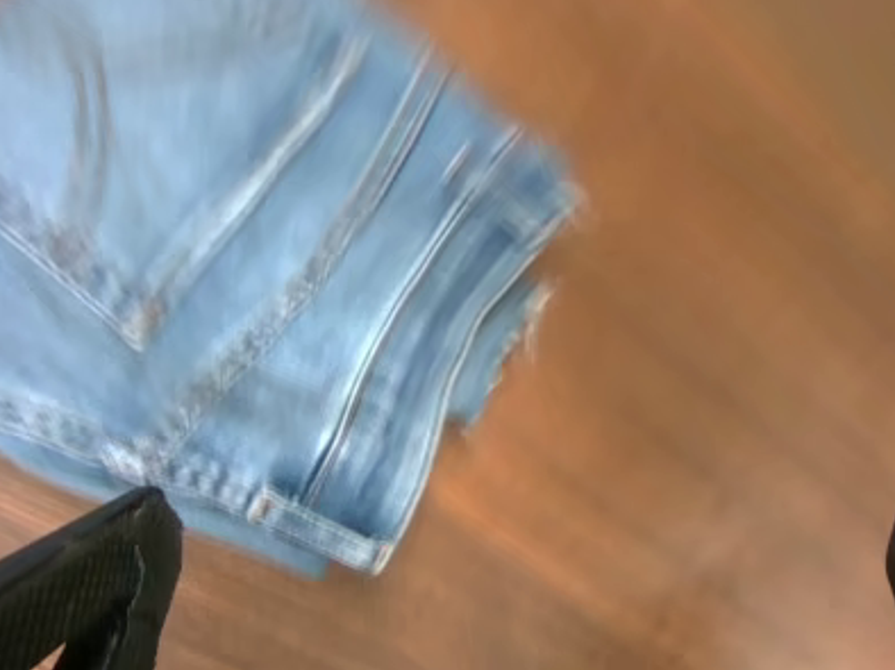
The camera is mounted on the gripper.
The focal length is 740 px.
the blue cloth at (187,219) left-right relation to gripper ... left
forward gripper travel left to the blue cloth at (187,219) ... 20 cm
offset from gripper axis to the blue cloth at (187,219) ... 14 cm left and 4 cm down
